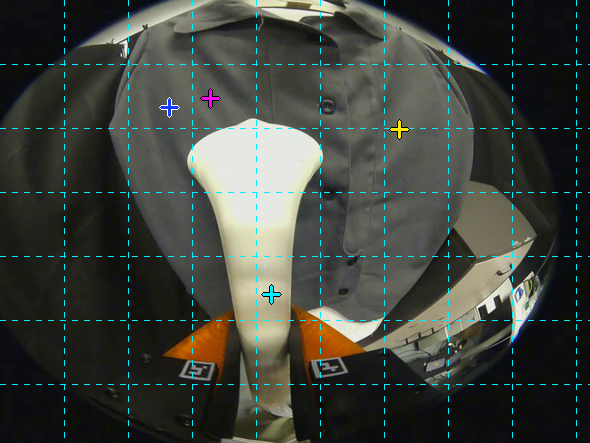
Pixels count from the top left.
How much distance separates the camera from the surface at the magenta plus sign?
The depth is 146 millimeters.

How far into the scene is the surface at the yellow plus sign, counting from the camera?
191 millimeters or so.

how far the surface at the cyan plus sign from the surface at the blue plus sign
That's roughly 213 millimeters.

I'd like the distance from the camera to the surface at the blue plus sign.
140 millimeters.

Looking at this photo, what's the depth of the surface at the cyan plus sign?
I'd estimate 103 millimeters.

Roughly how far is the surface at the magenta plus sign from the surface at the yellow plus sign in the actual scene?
I'd say 208 millimeters.

